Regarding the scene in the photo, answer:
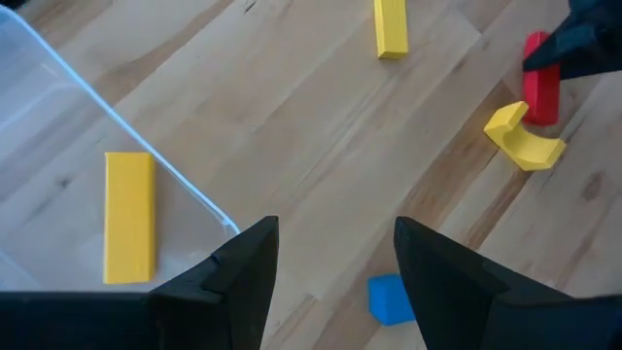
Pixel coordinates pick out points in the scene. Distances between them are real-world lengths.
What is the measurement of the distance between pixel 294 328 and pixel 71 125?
23.2 centimetres

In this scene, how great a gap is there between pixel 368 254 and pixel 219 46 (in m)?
0.216

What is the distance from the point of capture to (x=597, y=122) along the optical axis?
1.111ft

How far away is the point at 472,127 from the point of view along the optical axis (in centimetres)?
30.5

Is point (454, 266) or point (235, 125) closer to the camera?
point (454, 266)

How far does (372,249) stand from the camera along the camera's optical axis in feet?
0.901

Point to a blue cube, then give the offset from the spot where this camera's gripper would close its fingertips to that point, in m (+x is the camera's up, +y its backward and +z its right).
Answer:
(391,298), offset (-0.077, -0.140, 0.052)

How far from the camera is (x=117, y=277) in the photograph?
213 mm

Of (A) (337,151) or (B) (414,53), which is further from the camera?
(B) (414,53)

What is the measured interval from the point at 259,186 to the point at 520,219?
25.6 cm

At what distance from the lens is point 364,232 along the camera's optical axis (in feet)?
0.899

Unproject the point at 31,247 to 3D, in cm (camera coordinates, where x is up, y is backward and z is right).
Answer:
(-4.9, -22.1, -20.0)

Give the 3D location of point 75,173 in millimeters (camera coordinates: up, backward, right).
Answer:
(3, -230, -175)

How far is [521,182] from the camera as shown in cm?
31.3

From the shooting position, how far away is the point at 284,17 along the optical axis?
27.2cm

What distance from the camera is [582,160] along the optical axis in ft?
1.085

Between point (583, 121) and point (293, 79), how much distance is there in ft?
1.037

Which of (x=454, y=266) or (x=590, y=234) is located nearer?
(x=454, y=266)
